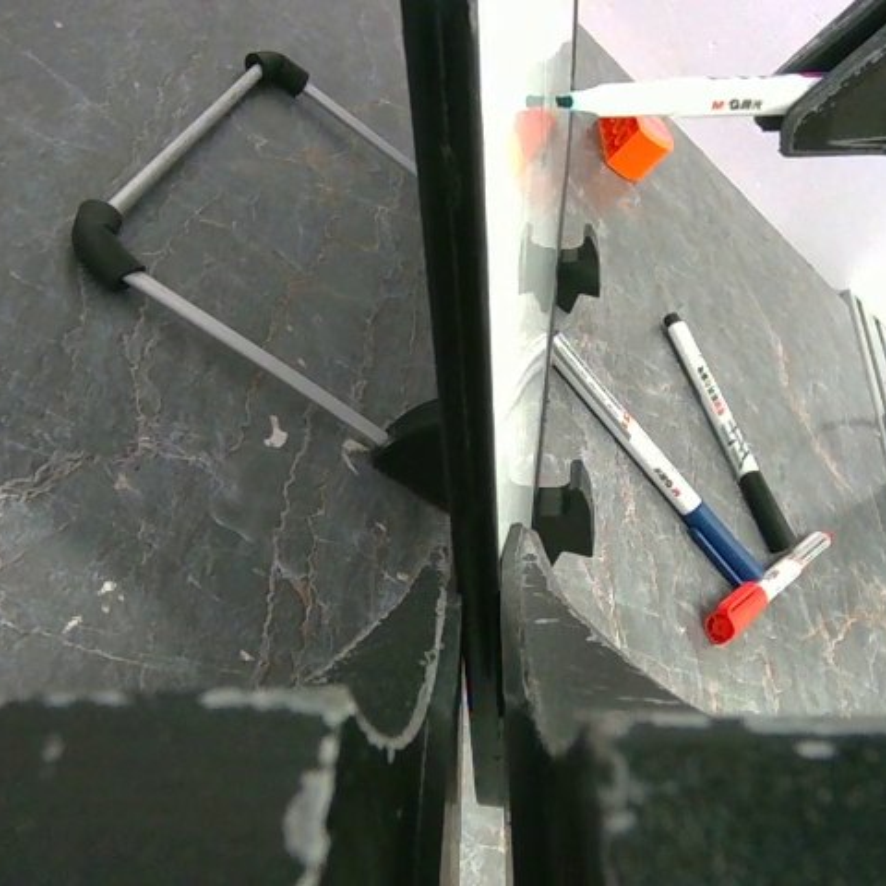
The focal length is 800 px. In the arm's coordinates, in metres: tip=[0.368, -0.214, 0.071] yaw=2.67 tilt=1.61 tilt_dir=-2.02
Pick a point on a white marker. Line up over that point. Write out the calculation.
White marker: pixel (691, 96)
Going straight down, the gripper lands at: (326, 675)
Offset right in the picture ≈ 0.030 m
Offset up in the picture ≈ 0.126 m
Picture right, in the arm's axes = (cos(yaw), sin(yaw)) = (cos(2.67), sin(2.67)) = (-0.891, 0.454)
Picture up, in the arm's axes = (-sin(yaw), cos(yaw)) = (-0.454, -0.891)
Move = offset right * picture right + offset up * picture up = 0.030 * (-0.891, 0.454) + 0.126 * (-0.454, -0.891) = (-0.084, -0.099) m
Target = tip + move = (0.368, -0.214) + (-0.084, -0.099) = (0.284, -0.313) m
Length of the move = sqrt((-0.084)^2 + (-0.099)^2) = 0.130 m
Lined up to begin with (within 0.02 m)? 0.130 >= 0.02, so no
